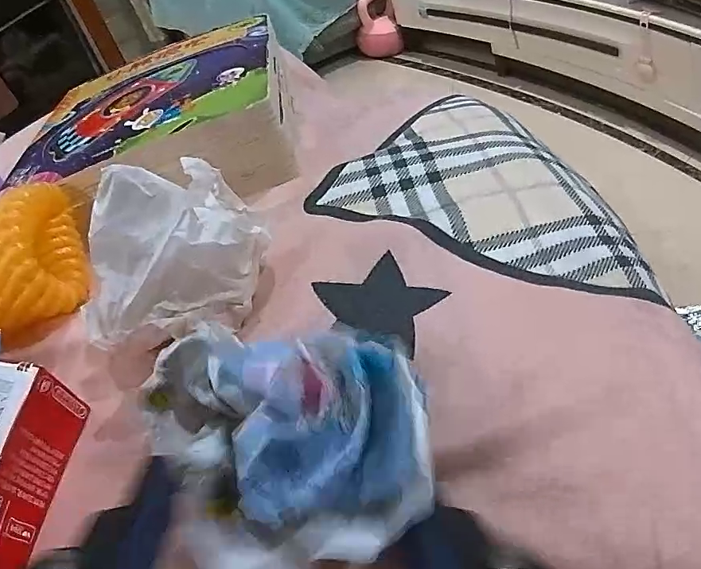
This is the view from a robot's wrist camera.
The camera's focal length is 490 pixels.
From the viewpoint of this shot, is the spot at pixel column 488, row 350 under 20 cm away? Yes
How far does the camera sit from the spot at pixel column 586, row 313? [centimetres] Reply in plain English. Somewhere near 14.0 cm.
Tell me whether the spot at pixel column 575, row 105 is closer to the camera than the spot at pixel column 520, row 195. No
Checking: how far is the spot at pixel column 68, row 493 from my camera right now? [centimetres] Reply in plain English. I'd say 13.3 cm.
